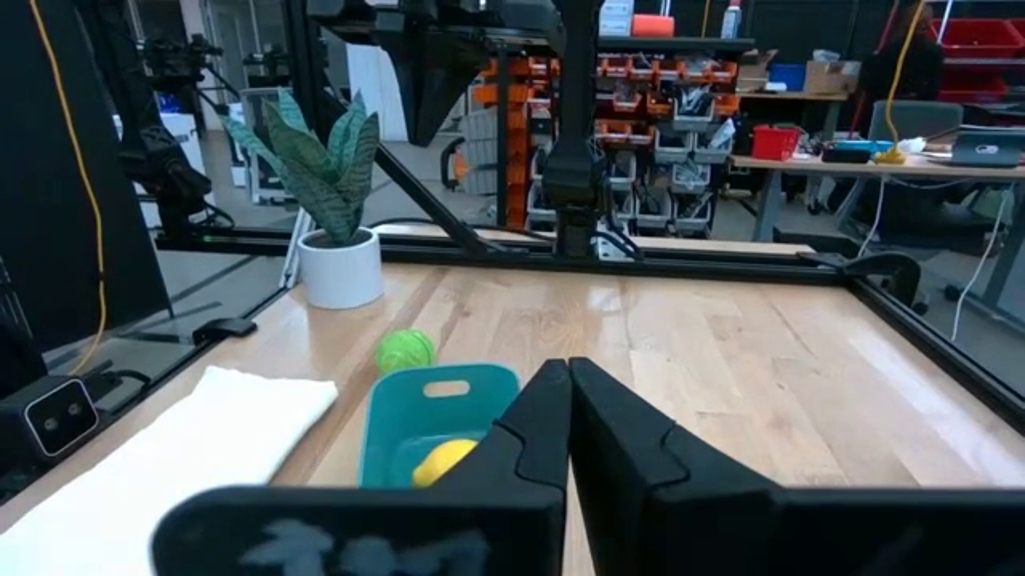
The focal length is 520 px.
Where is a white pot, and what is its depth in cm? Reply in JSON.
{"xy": [343, 280], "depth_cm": 61.0}
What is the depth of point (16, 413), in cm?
35.1
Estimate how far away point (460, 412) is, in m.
0.390
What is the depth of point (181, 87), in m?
3.674
